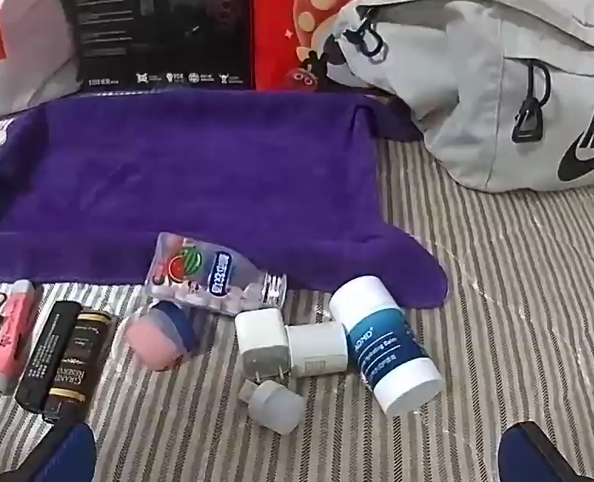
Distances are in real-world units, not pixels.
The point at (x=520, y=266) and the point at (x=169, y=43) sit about 41.6 centimeters from each other.
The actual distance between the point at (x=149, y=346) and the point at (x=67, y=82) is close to 41.1 centimeters.
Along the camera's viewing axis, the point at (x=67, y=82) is 51.0 centimeters out.
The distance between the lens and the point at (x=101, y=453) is 21.9 centimeters.
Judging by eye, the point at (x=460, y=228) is 35.8 centimeters from the camera.
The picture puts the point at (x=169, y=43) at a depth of 47.9 centimeters.
